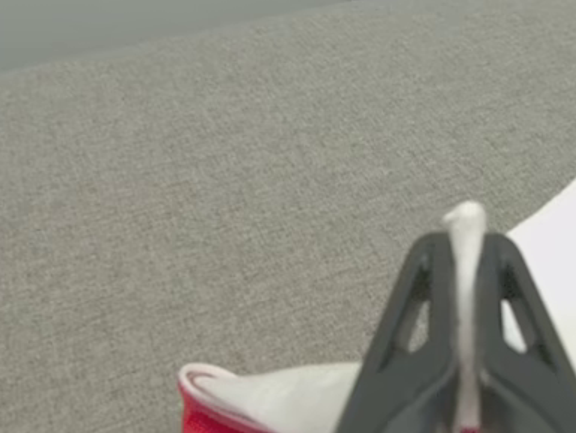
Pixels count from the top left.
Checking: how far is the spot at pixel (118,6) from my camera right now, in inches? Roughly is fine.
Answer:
25in
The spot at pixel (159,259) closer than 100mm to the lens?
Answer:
no
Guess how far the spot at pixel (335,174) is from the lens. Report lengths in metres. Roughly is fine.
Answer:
0.28m
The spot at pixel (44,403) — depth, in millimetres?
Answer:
228mm
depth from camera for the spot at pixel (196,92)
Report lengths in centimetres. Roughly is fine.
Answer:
34cm
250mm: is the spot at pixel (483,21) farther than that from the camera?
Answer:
yes
